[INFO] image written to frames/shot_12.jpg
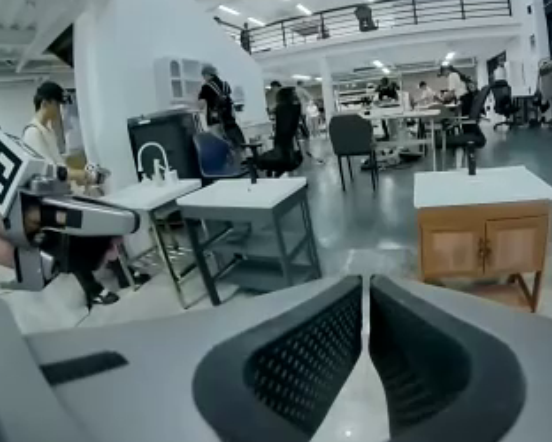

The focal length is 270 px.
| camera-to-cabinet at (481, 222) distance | 0.87 meters |
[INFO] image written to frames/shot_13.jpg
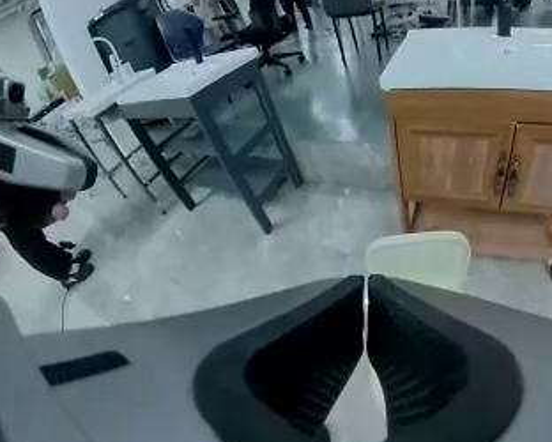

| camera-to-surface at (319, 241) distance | 1.25 meters |
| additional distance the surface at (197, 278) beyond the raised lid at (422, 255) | 0.99 meters |
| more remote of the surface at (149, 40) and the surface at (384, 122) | the surface at (149, 40) |
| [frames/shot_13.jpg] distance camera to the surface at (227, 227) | 1.56 meters |
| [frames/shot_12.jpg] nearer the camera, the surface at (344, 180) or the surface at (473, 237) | the surface at (473, 237) |
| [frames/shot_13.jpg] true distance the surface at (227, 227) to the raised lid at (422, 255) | 1.25 meters |
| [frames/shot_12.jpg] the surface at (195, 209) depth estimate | 1.65 meters |
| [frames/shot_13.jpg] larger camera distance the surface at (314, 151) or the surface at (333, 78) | the surface at (333, 78) |
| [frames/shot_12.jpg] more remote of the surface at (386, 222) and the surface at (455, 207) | the surface at (386, 222) |
